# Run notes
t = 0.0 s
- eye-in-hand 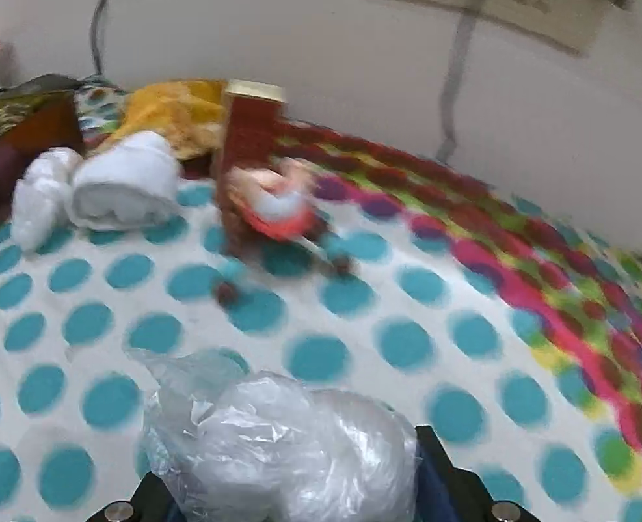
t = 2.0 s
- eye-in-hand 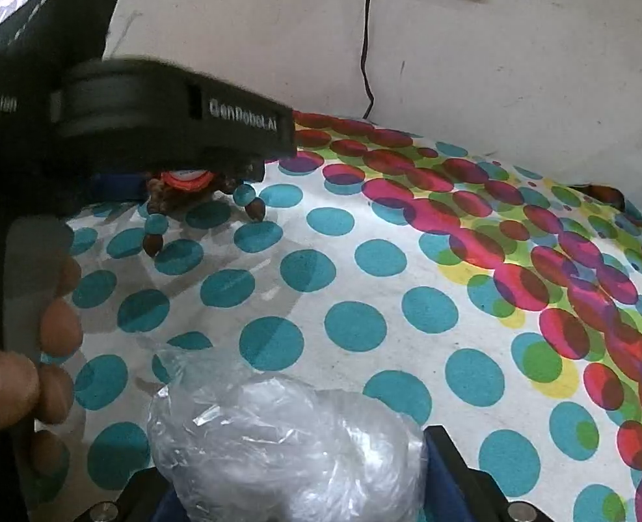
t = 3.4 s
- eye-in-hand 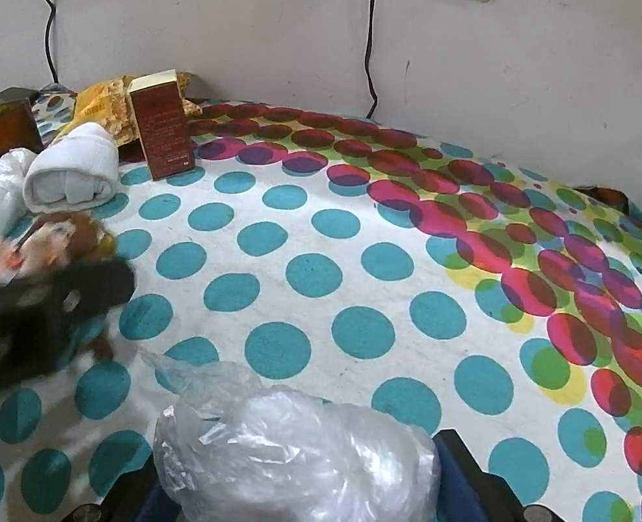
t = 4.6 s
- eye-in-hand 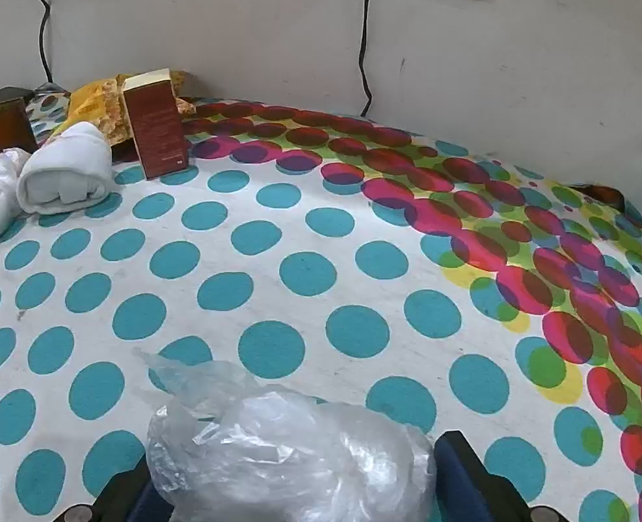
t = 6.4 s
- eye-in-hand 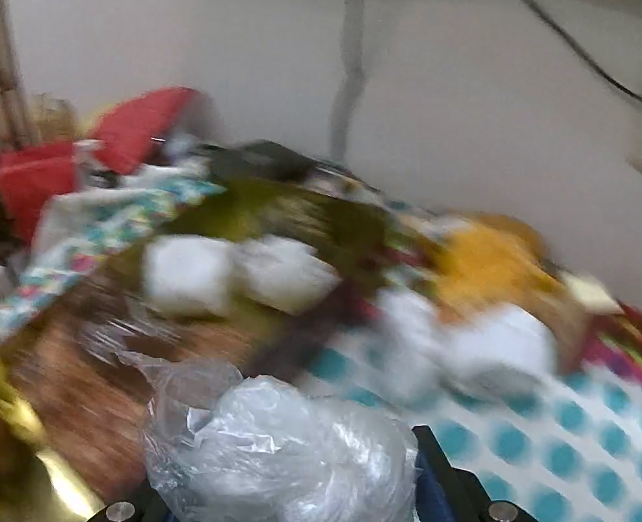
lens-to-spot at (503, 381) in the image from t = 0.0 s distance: 14.6 cm.
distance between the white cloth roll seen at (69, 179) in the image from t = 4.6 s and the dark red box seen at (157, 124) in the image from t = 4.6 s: 5.9 cm.
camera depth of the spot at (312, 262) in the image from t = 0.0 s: 19.0 cm.
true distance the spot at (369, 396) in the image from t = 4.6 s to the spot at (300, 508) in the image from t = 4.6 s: 6.0 cm.
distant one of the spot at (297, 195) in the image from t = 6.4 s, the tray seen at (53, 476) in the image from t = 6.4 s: The spot at (297, 195) in the image from t = 6.4 s.
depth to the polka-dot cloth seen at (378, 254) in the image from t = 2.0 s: 18.6 cm.
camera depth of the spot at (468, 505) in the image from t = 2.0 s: 6.9 cm.
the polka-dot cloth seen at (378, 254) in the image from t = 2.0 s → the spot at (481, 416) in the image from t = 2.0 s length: 8.8 cm.
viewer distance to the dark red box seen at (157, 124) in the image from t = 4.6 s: 20.9 cm.
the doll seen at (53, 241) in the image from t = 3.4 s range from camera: 13.1 cm.
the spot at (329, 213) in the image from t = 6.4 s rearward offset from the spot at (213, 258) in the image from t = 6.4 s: 6.7 cm.
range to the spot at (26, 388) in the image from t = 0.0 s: 12.5 cm.
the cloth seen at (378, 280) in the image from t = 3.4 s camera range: 17.2 cm.
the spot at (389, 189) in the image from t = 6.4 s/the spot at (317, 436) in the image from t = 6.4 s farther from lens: The spot at (389, 189) in the image from t = 6.4 s.
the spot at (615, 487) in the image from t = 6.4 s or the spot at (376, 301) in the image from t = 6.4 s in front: The spot at (615, 487) in the image from t = 6.4 s.
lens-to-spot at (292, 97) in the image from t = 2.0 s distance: 32.1 cm.
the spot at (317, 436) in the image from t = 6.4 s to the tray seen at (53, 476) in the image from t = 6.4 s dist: 19.5 cm.
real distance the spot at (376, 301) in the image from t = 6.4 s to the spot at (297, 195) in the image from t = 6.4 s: 11.0 cm.
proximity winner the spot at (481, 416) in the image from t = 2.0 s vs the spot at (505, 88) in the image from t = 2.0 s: The spot at (481, 416) in the image from t = 2.0 s.
